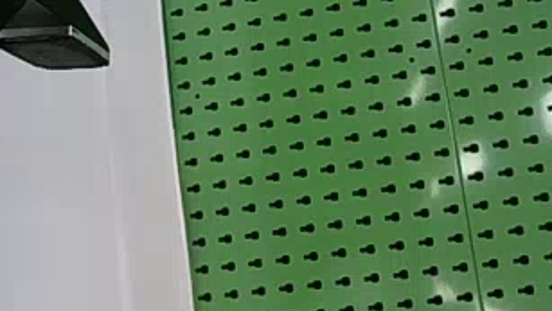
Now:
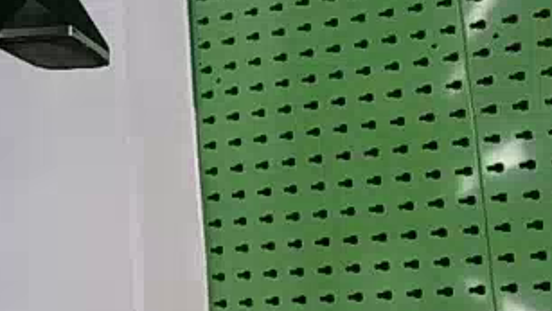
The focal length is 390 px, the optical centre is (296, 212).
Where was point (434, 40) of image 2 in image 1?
[411, 54]
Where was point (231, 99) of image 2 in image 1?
[211, 115]
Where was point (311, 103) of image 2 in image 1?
[293, 117]
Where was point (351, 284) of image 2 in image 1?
[342, 298]
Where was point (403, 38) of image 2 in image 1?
[381, 52]
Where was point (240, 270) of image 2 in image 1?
[226, 290]
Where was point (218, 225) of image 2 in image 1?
[202, 244]
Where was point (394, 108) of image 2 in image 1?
[376, 121]
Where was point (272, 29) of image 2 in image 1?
[250, 44]
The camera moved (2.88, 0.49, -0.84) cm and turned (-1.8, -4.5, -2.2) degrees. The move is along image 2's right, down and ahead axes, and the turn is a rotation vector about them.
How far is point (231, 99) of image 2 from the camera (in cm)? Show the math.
In image 1: (211, 115)
Lens distortion: small
Without the rotation = (211, 115) rotated by (1.8, 4.5, 2.2) degrees = (246, 101)
Disparity in x = 246 - 231 = 15 px
Pixels from centre = 246 - 296 = -50 px
Depth = (focal length * move right - pixels from centre * move ahead) / disparity = (390 * 2.88 - (-50) * (-0.84)) / 15 = (1123.2 - 42) / 15 = 1081.2 / 15 = 72.1 cm
